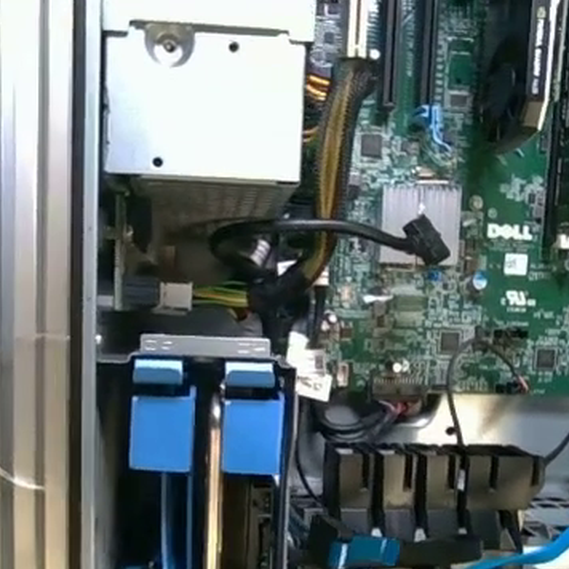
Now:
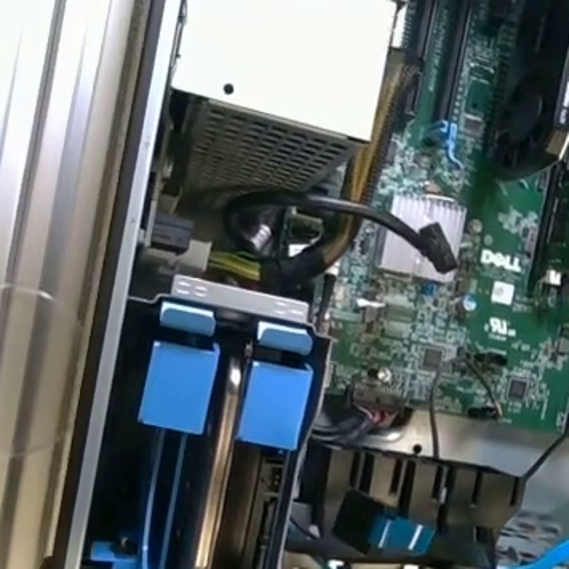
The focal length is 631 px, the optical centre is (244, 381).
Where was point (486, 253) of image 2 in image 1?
[492, 227]
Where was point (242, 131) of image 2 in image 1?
[187, 188]
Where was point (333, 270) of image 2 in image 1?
[321, 281]
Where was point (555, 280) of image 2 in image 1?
[567, 244]
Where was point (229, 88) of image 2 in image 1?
[158, 161]
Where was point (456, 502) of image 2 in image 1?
[474, 489]
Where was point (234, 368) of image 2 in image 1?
[215, 404]
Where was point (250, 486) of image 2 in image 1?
[244, 510]
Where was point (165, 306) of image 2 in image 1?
[137, 363]
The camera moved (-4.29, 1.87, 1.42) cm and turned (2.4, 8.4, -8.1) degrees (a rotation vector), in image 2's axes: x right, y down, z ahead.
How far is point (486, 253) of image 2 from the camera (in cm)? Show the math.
Same point in image 1: (492, 227)
Lens distortion: small
Without the rotation = (492, 227) rotated by (-2.4, -8.4, 8.1) degrees = (405, 289)
Disparity in x = 405 − 486 = -81 px
Pixels from centre = 405 − 244 = 161 px
Depth = (focal length × move right − pixels from centre × move ahead) / disparity = (631 × (-4.29) − 161 × 1.42) / (-81) = (-2706.99 − 228.62) / (-81) = -2935.61 / (-81) = 36.2 cm
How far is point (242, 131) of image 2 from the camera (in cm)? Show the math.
Same point in image 1: (187, 188)
Lens distortion: small
Without the rotation = (187, 188) rotated by (-2.4, -8.4, 8.1) degrees = (120, 200)
Disparity in x = 120 − 242 = -122 px
Pixels from centre = 120 − 244 = -124 px
Depth = (focal length × move right − pixels from centre × move ahead) / disparity = (631 × (-4.29) − (-124) × 1.42) / (-122) = (-2706.99 − (-176.08)) / (-122) = -2530.91 / (-122) = 20.7 cm
